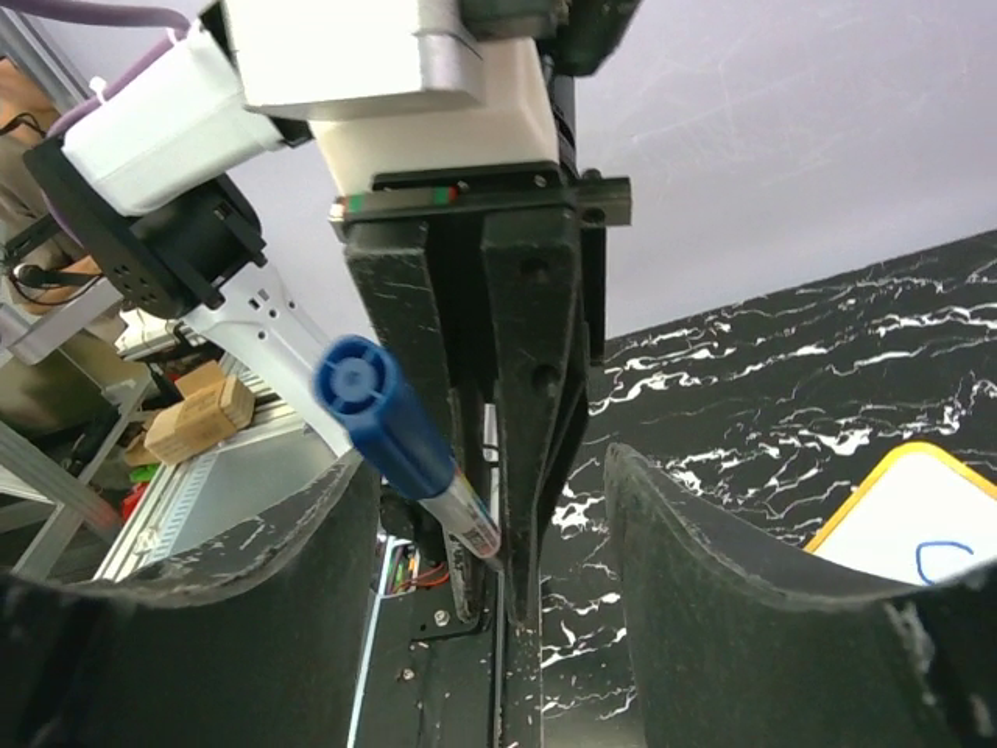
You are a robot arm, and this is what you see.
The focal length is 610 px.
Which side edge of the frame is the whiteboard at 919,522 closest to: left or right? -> Right
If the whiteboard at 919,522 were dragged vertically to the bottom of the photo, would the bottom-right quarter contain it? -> Yes
